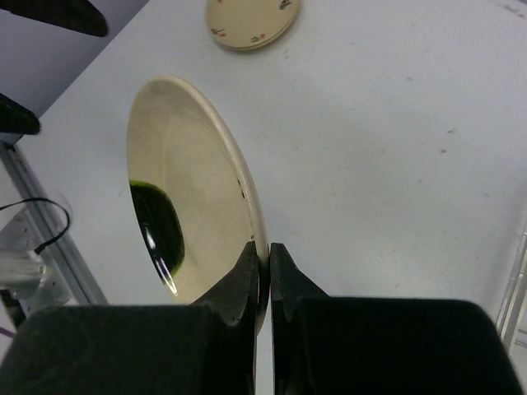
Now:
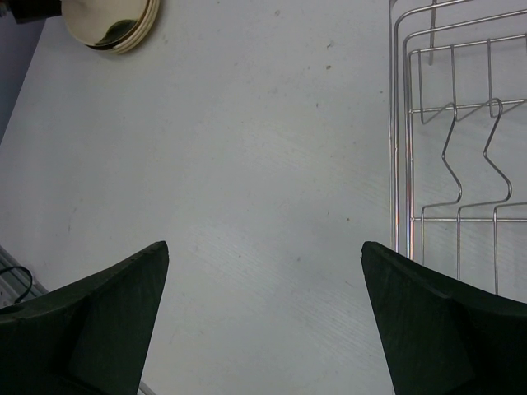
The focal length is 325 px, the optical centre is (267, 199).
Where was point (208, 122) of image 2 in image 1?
[305, 152]
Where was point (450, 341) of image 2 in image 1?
on the gripper
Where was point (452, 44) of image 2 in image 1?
out of view
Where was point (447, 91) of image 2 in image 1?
out of view
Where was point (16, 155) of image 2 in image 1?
[85, 99]
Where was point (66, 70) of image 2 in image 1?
[169, 39]
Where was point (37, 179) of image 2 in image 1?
[100, 132]
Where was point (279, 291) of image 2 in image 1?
hidden
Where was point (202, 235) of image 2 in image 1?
hidden
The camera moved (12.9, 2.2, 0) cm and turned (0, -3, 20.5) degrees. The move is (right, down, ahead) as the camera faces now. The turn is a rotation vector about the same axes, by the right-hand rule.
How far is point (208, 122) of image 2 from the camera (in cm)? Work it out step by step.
Same point in image 1: (305, 152)
Lens distortion: small
With the camera's turn undone = (305, 152) rotated by (0, 3, -20.5) degrees = (303, 138)
Shift in x = 303 - 208 = 95 px
Pixels from centre = 303 - 267 = 36 px
Depth = (focal length × move right - pixels from centre × move ahead) / shift = (325 × 12.9 - 36 × 0) / 95 = (4192.5 - 0) / 95 = 4192.5 / 95 = 44.1 cm
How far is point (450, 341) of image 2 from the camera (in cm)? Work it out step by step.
Same point in image 1: it moves with the camera, so can't triangulate
Depth ≈ 7.8 cm
